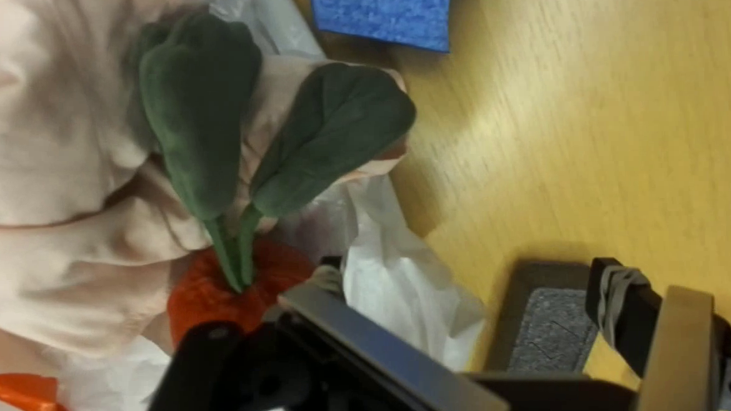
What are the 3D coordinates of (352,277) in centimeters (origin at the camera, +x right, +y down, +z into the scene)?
(-0.7, 3.6, 23.1)

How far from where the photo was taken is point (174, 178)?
184 millimetres

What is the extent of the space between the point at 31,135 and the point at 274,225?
0.395ft

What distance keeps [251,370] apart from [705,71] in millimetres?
262

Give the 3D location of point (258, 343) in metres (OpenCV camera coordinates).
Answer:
(-0.025, 0.032, 0.106)

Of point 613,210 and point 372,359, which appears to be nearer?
point 372,359

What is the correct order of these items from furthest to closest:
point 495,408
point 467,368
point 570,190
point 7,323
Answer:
point 467,368 → point 570,190 → point 7,323 → point 495,408

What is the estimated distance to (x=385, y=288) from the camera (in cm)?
22.8

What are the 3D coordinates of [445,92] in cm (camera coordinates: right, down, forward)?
(4.2, -5.9, 23.9)

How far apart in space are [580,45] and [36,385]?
31.9cm

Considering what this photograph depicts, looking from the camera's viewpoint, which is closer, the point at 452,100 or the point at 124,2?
the point at 124,2

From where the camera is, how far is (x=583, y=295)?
0.26m

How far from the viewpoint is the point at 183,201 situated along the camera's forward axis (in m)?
0.19

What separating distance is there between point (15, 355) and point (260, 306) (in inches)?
4.83

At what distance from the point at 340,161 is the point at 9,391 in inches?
7.51

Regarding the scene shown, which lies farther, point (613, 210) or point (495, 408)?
point (613, 210)

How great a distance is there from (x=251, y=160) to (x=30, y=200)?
0.08 meters

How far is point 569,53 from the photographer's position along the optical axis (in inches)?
9.05

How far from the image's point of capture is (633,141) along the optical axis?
248 millimetres

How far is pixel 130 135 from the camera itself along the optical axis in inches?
7.05

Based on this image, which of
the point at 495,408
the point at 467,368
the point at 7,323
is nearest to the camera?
the point at 495,408

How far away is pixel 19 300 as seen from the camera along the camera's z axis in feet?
0.61

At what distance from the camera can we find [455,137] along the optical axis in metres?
0.25
